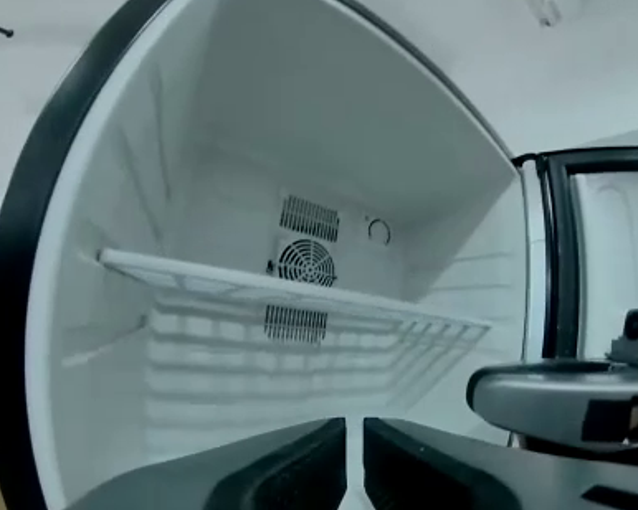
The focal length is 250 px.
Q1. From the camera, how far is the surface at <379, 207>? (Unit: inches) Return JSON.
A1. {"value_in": 15.7}

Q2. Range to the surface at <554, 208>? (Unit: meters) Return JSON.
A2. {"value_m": 0.222}

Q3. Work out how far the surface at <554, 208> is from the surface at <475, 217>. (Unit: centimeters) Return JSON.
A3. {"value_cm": 10.6}

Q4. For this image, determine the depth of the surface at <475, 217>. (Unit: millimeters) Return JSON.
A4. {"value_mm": 312}

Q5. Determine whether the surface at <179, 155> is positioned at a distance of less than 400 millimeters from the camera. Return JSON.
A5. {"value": true}

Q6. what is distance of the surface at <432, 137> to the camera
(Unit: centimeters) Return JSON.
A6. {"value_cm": 25.9}

